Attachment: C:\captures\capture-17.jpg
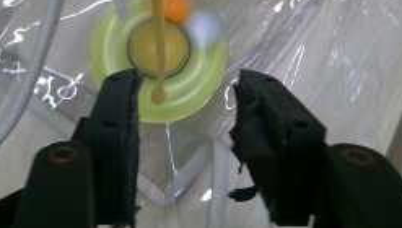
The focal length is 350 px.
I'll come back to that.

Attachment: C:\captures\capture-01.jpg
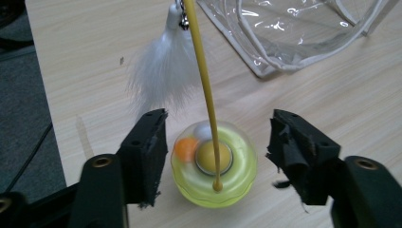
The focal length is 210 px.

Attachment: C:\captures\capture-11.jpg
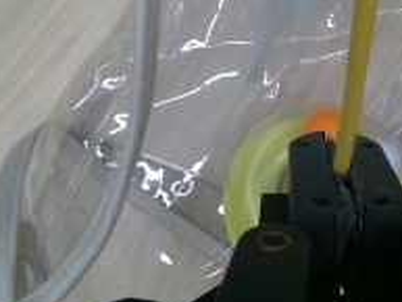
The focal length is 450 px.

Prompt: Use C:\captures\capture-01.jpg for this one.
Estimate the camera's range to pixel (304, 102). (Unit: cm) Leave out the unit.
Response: 30.1

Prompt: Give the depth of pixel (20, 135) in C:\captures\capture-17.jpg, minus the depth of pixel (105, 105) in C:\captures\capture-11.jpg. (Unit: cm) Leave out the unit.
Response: -5.2

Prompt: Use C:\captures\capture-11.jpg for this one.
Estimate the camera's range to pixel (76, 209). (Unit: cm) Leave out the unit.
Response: 30.4

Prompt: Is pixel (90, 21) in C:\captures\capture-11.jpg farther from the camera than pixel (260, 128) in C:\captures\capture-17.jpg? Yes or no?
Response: Yes

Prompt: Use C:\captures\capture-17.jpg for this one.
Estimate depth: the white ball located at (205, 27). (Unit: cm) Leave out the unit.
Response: 21.8

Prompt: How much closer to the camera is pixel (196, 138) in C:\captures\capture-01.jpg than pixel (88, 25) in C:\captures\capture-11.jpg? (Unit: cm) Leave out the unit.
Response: 10.0

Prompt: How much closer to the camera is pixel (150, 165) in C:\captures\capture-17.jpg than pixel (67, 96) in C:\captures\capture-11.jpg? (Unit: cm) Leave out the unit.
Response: 5.0

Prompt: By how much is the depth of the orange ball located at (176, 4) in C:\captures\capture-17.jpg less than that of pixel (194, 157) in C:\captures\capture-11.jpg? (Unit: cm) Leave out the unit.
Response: 7.4

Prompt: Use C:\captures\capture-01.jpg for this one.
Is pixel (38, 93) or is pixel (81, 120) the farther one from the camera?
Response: pixel (38, 93)

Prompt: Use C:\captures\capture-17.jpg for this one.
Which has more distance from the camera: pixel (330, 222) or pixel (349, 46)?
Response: pixel (349, 46)

